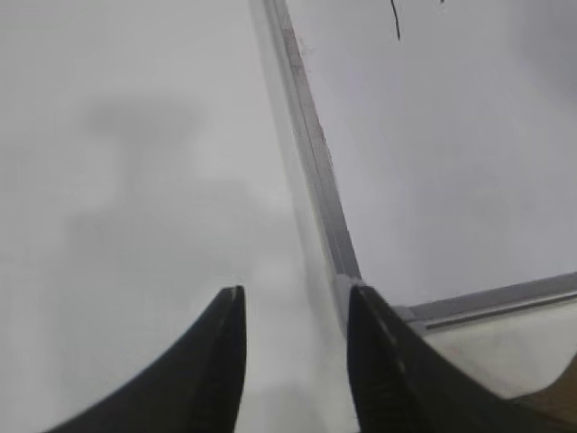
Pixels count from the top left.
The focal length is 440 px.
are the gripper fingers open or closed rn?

Open, with a gap between them

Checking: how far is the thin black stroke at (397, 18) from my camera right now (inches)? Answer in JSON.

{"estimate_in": 16.2}

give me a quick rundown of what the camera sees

A white panel with a grey border, like a whiteboard, lies at the right on a pale, slightly glossy surface. A couple of black marks show on the panel near the top of the view. Two dark gripper fingers poke in from the bottom, and there's a bit of brown in the lower right corner.

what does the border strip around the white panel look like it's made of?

It looks like grey metal or plastic trim.

